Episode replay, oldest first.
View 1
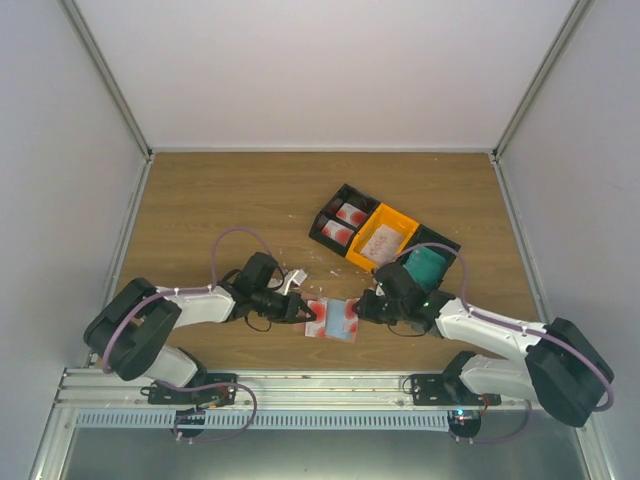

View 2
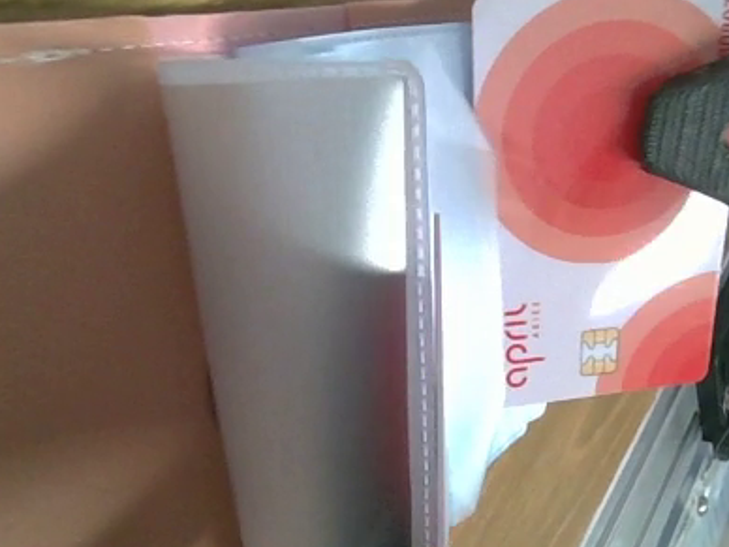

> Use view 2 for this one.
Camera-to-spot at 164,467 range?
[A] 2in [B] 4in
B
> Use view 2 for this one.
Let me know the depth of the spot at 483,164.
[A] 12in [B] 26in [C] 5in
C
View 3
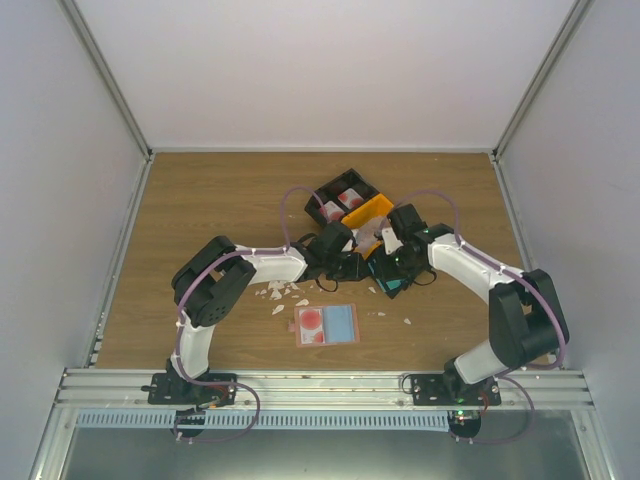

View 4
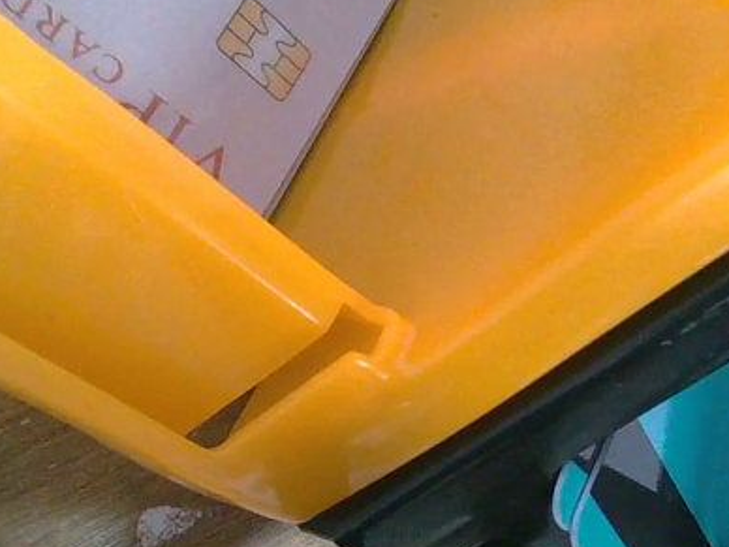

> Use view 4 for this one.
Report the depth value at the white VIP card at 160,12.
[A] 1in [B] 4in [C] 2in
B
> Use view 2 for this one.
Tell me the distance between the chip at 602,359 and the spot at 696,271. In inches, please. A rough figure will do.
1in
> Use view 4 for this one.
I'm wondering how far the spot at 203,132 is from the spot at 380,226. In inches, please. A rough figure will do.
1in
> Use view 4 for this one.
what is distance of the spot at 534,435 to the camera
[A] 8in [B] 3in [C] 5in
B
